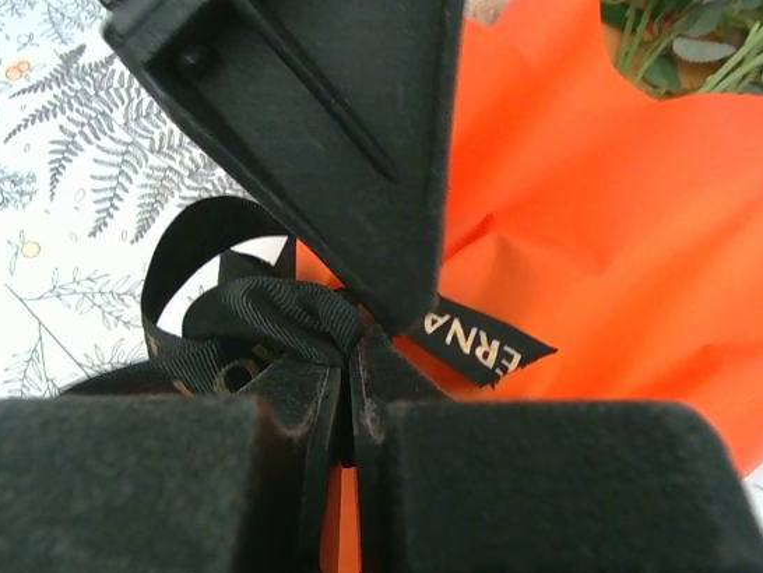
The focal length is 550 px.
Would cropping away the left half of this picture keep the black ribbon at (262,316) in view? no
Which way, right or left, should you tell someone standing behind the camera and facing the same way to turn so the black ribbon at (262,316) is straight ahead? left
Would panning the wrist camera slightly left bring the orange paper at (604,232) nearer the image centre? no
